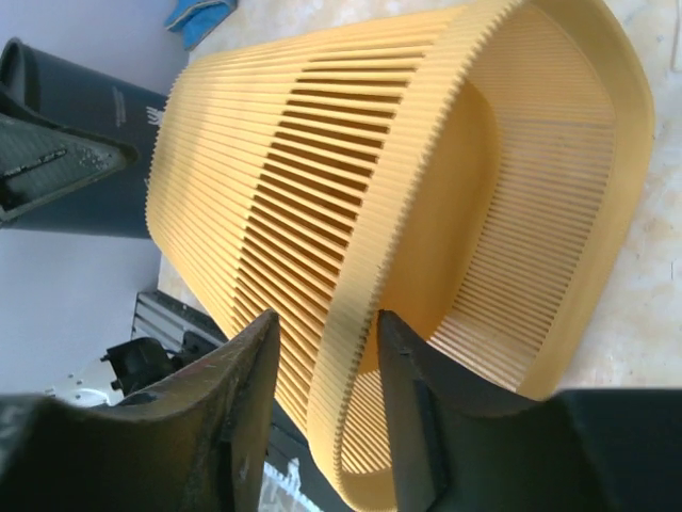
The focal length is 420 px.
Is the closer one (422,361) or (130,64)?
(422,361)

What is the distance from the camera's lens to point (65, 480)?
3.5 centimetres

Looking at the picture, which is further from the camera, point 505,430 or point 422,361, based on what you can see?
point 422,361

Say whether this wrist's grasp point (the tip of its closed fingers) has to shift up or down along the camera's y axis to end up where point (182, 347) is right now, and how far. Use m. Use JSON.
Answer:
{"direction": "down", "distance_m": 0.125}

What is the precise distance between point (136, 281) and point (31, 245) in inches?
7.16

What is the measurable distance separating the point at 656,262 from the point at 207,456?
12.84 inches

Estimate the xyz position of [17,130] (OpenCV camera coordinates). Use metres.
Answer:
(-0.204, -0.081, 0.260)

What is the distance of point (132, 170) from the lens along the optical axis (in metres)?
0.527

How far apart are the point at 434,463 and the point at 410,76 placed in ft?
0.385

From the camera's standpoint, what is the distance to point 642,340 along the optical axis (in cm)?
28.7

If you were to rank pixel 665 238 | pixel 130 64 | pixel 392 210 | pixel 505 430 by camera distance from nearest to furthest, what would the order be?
pixel 505 430 → pixel 392 210 → pixel 665 238 → pixel 130 64

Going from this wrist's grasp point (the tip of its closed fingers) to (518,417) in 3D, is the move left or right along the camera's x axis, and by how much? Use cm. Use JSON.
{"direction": "right", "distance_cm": 2.2}

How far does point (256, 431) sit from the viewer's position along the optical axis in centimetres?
9.9

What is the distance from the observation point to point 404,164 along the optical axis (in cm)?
13.1

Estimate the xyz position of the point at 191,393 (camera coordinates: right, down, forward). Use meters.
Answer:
(-0.028, 0.025, 0.077)

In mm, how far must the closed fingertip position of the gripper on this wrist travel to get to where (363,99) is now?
82

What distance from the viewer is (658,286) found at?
0.283m

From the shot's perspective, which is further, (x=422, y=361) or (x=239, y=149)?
(x=239, y=149)

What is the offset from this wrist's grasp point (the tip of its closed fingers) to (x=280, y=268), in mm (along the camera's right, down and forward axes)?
(-22, -16, 28)

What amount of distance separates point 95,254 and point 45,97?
33.3cm

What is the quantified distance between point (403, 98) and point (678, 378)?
27.8 cm

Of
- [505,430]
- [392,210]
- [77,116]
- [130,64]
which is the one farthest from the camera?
[130,64]

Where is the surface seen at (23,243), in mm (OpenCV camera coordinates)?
(-488, -24, 636)

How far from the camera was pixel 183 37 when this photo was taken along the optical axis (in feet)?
2.437

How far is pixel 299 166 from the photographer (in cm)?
18.1

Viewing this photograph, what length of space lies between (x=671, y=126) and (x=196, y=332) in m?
0.631

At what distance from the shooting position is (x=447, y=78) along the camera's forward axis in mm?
127
